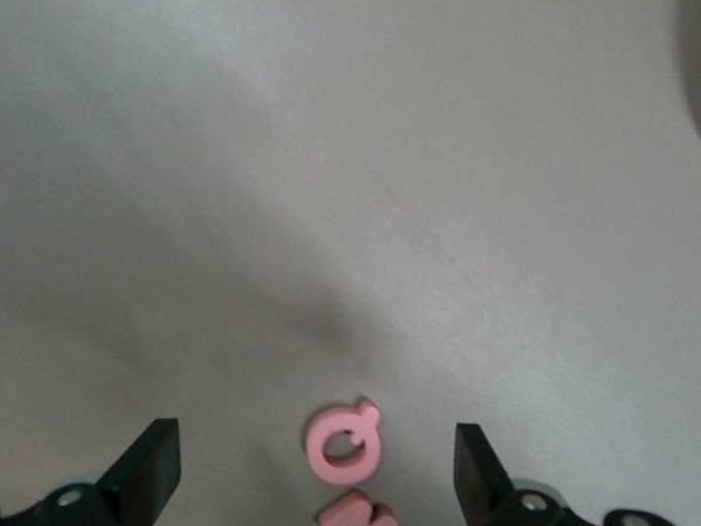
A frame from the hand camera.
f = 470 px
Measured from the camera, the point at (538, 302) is 20.8 centimeters away.
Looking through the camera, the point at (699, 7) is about 20.3 centimeters away.
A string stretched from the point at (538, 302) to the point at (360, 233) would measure 8.6 centimeters.
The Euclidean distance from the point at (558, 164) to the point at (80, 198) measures 20.0 centimeters.
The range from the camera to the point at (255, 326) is 19.7 centimeters.
